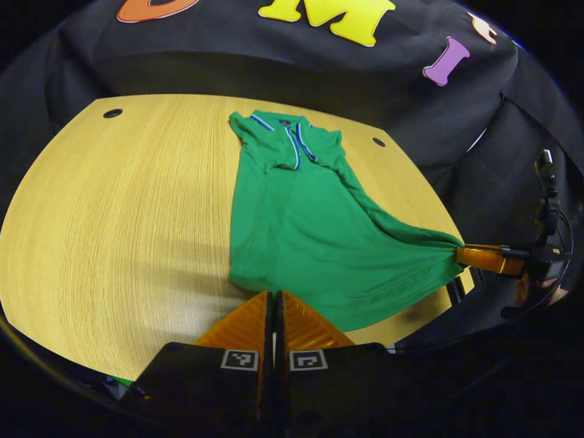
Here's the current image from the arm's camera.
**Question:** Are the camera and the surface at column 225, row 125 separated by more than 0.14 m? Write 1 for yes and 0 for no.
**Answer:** 1

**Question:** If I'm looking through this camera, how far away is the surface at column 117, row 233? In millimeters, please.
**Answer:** 160 mm.

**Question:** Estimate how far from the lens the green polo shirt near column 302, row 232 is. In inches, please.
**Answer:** 9.4 in.

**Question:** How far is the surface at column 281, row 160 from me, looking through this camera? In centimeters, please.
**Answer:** 29.4 cm.

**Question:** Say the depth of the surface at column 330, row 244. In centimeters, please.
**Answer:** 23.9 cm.

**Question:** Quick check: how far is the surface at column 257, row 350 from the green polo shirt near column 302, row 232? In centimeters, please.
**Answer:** 18.2 cm.

